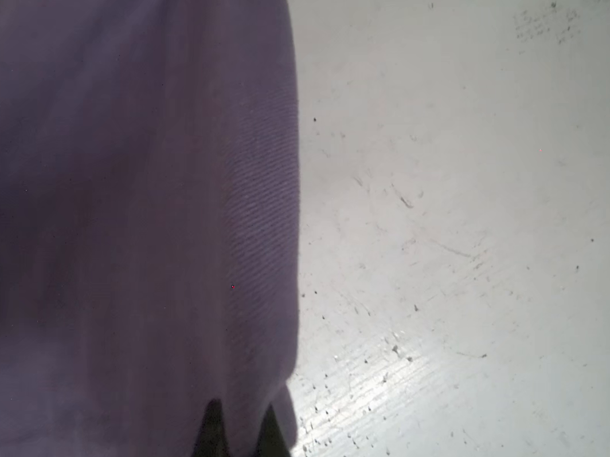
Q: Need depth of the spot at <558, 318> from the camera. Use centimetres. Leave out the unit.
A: 26.9
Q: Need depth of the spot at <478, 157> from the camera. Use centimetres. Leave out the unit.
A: 26.2
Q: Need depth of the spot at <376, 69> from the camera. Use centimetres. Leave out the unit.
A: 24.8
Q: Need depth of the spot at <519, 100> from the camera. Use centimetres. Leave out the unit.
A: 27.1
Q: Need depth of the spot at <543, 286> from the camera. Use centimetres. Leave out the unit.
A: 26.8
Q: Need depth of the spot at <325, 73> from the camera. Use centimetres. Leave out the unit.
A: 24.0
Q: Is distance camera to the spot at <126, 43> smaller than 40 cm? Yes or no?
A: Yes
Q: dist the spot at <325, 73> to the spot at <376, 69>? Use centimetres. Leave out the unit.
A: 3.3
